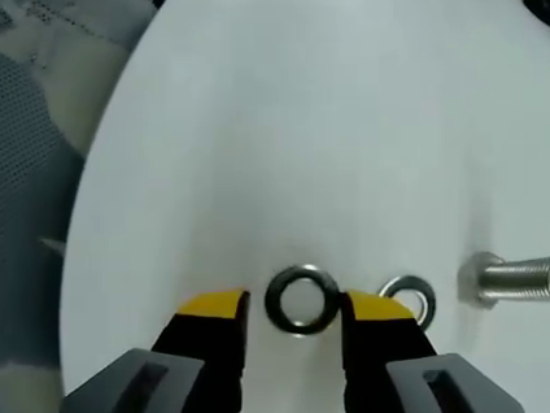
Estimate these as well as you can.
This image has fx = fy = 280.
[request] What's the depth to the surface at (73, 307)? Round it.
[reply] 13 cm
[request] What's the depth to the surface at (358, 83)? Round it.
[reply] 15 cm
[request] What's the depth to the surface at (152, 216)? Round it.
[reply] 14 cm
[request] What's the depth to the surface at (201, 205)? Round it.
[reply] 14 cm
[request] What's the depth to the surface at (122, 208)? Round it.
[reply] 14 cm
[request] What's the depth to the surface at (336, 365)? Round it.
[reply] 12 cm
